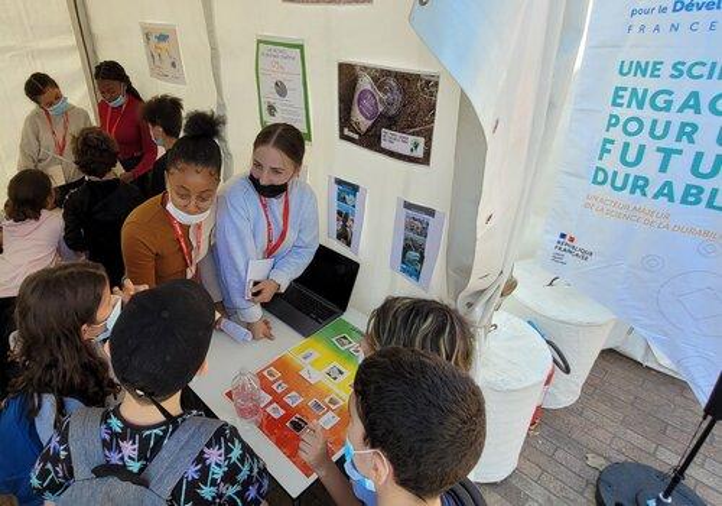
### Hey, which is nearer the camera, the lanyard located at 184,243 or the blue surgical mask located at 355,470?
the blue surgical mask

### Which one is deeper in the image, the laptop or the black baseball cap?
the laptop

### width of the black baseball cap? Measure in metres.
0.16 meters

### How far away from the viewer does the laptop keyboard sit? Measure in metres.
1.59 meters

